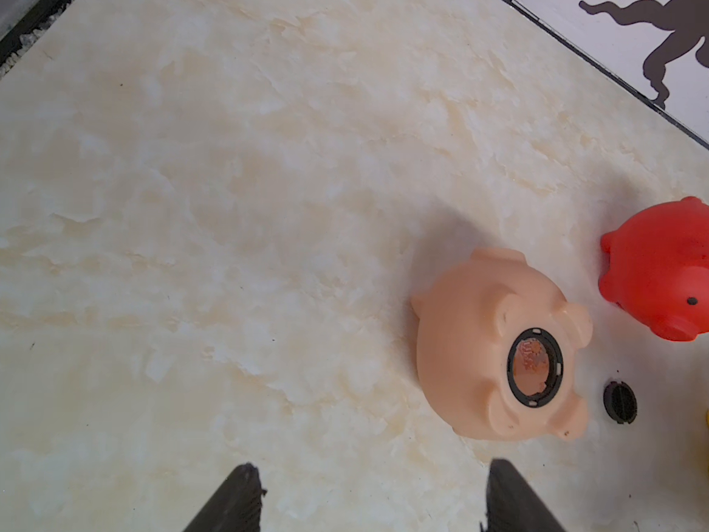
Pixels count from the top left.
Prompt: Where, right or left, would the red piggy bank be in a left-right mirrored copy of the picture?
Response: left

Prompt: Which side edge of the image, right or left, would the red piggy bank reach first if pushed sideways along the shortest route out?
Response: right

